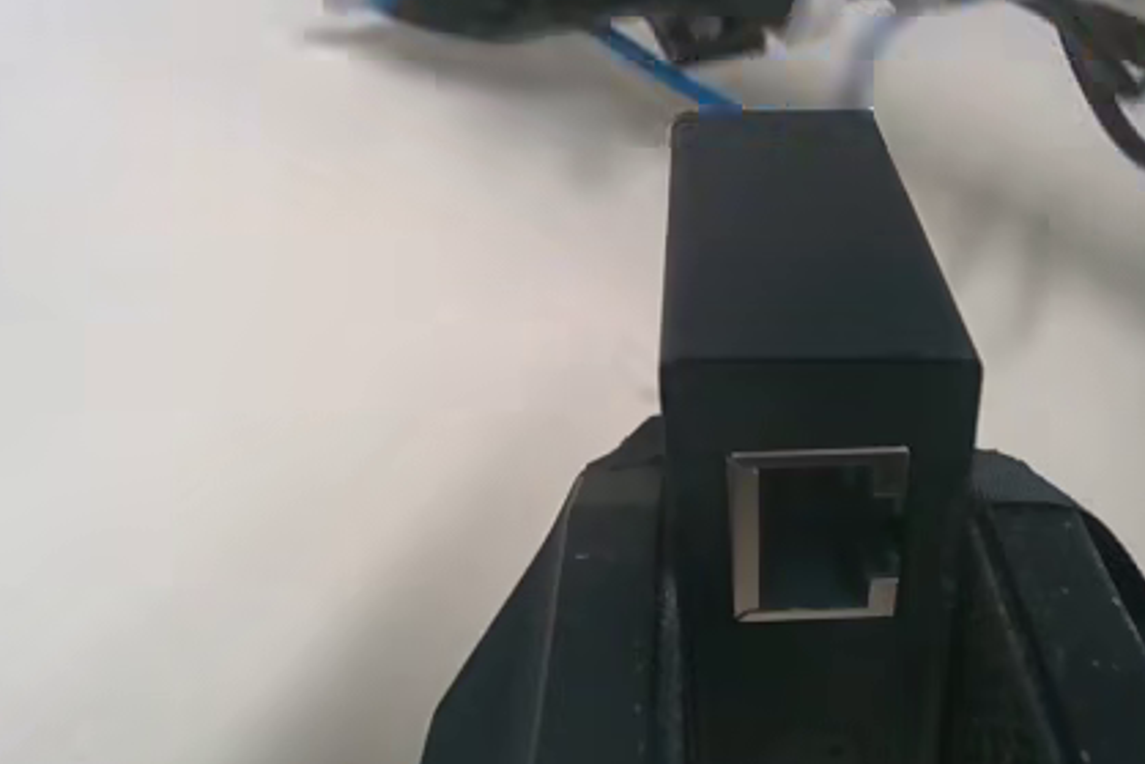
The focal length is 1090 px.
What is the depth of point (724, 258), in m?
0.084
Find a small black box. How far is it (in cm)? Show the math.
Location: (817, 351)
Edges: (672, 518), (957, 518)
Size in pixels = 957 - 672 = 285 px
True size ≈ 1.9 cm
Depth = focal length · true size / size in pixels = 1090 · 1.9 / 285 = 7.3 cm
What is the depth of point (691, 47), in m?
0.306
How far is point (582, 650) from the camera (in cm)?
6.5
